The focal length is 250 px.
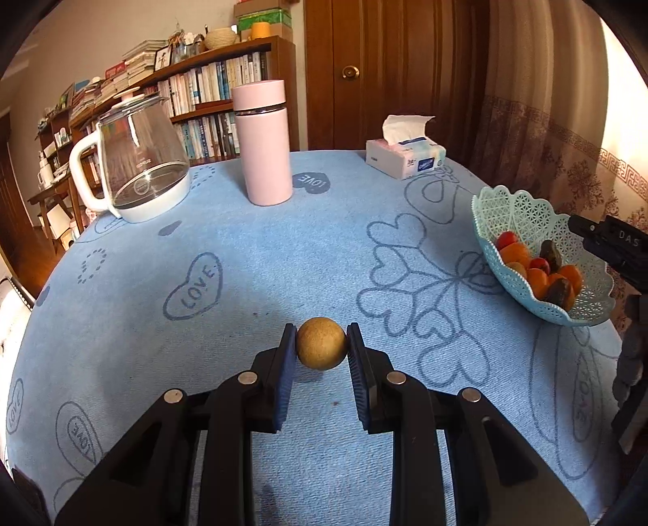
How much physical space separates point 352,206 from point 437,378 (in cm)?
22.6

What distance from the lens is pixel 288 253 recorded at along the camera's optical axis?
247 mm

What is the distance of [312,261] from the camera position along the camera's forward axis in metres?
0.24

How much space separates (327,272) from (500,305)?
173 millimetres

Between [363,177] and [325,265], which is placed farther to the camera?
[363,177]

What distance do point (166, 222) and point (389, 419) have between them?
343 millimetres

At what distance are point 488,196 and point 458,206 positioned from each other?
65 millimetres

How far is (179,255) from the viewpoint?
0.24 m

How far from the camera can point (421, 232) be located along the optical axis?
0.27m

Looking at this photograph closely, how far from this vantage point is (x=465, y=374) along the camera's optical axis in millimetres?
150

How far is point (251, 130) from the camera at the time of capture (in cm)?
25.0

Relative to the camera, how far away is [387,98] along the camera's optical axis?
90.1 centimetres

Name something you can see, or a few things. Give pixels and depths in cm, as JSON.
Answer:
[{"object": "tabletop", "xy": [284, 251], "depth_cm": 24.9}]

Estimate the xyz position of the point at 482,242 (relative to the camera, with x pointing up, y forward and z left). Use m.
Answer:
(0.022, 0.192, -0.146)

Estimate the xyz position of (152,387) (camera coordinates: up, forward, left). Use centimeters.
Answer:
(-9.2, 14.0, 12.8)

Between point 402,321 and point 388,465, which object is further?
point 402,321

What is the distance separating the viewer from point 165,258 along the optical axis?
24.1cm

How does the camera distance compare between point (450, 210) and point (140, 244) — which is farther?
point (450, 210)
